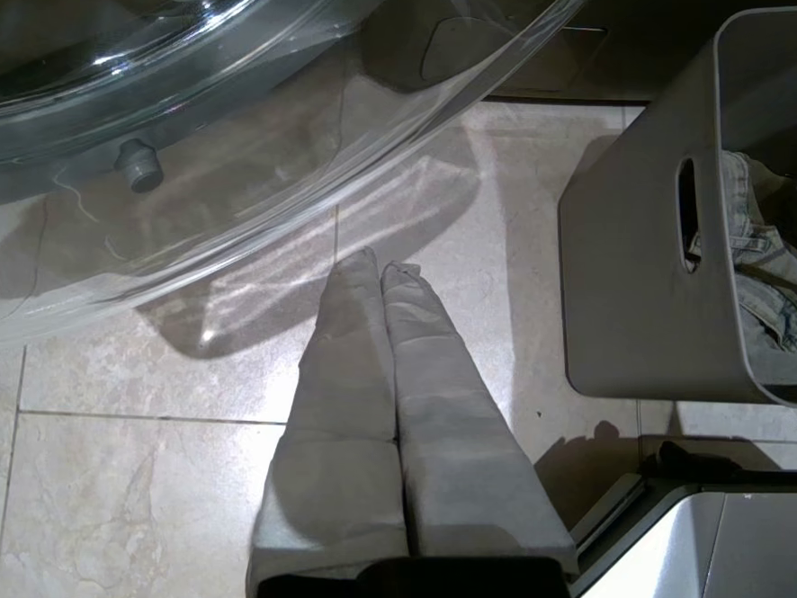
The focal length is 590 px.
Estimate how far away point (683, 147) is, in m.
0.404
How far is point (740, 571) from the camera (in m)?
0.377
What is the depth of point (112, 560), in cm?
61.4
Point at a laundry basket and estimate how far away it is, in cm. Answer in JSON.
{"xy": [782, 96], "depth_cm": 48.0}
